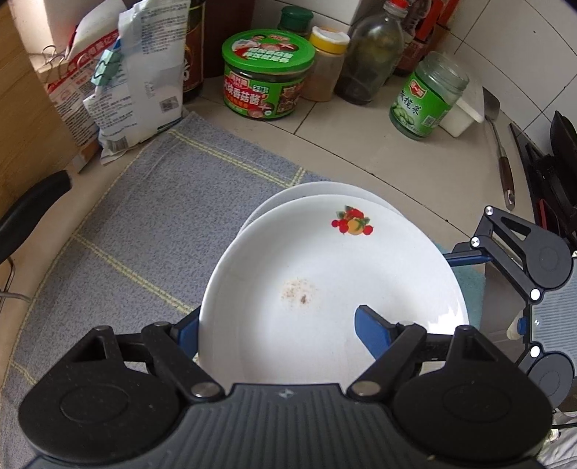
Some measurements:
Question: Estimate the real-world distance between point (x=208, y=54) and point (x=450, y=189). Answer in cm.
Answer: 36.1 cm.

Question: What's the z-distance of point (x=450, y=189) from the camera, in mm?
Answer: 329 mm.

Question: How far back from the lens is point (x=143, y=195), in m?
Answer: 0.229 m.

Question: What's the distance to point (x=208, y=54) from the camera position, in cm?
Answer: 26.9 cm.

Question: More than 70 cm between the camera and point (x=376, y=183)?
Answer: No.

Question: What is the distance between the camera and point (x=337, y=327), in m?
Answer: 0.152 m.

